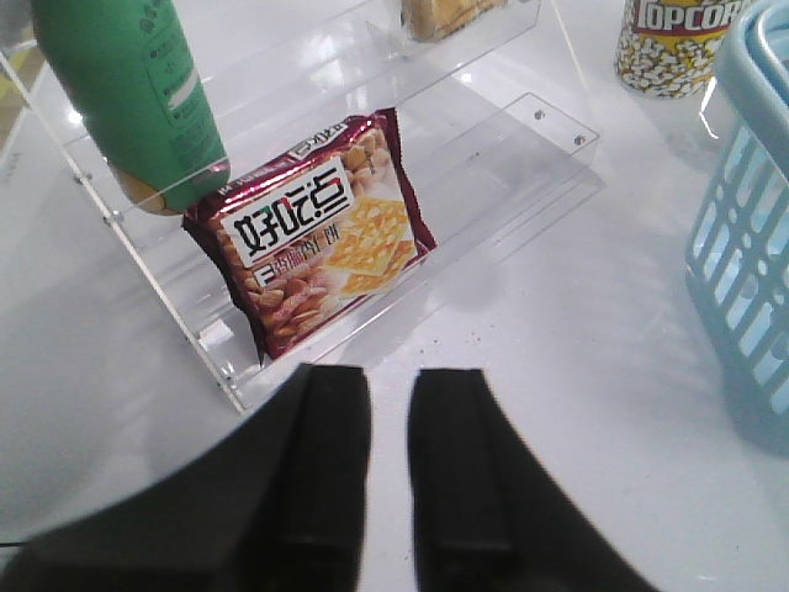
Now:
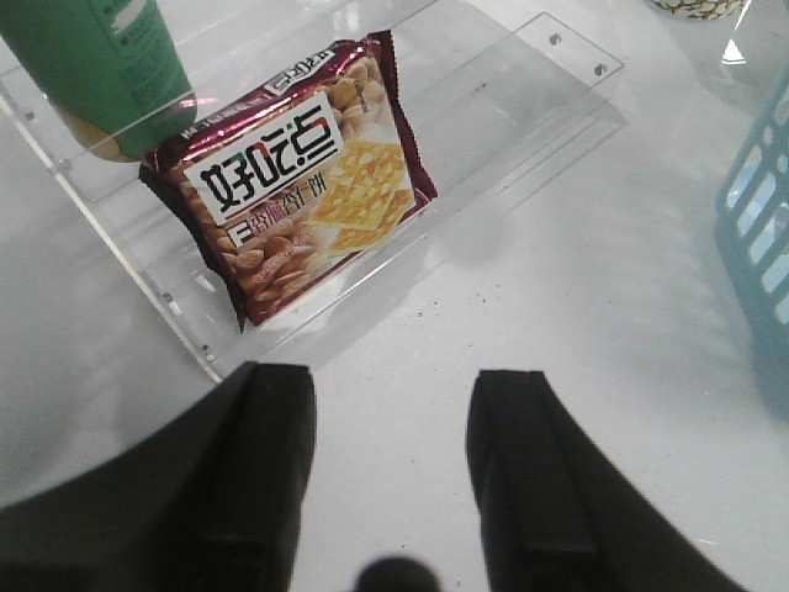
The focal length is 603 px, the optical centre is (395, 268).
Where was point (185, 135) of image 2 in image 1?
[221, 191]
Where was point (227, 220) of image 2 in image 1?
[254, 263]
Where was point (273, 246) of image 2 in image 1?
[291, 287]
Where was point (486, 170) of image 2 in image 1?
[480, 226]
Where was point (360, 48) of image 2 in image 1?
[369, 122]
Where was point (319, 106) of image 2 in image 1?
[335, 168]
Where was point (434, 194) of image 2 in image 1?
[433, 245]
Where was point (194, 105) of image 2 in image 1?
[227, 168]
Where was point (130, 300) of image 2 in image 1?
[160, 340]
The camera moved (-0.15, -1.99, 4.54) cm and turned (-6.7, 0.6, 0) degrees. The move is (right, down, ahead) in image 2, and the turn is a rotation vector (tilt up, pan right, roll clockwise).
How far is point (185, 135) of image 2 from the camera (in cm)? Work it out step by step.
In image 1: (221, 191)
Lens distortion: small
Corrected for the turn = (221, 191) rotated by (6.7, -0.6, 0) degrees = (210, 118)
Shift in x = 210 - 185 = 25 px
Pixels from centre = 210 - 395 = -185 px
Depth = (focal length * move right - pixels from centre * move ahead) / shift = (603 * (-0.15) - (-185) * 4.54) / 25 = (-90.45 - (-839.9)) / 25 = 749.45 / 25 = 30.0 cm
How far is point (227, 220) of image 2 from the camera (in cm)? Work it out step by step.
In image 1: (254, 263)
Lens distortion: small
Corrected for the turn = (254, 263) rotated by (6.7, -0.6, 0) degrees = (246, 192)
Shift in y = 192 - 220 = -28 px
Pixels from centre = 192 - 268 = -76 px
Depth = (focal length * move down - pixels from centre * move ahead) / shift = (603 * (-1.99) - (-76) * 4.54) / (-28) = (-1199.97 - (-345.04)) / (-28) = -854.93 / (-28) = 30.5 cm
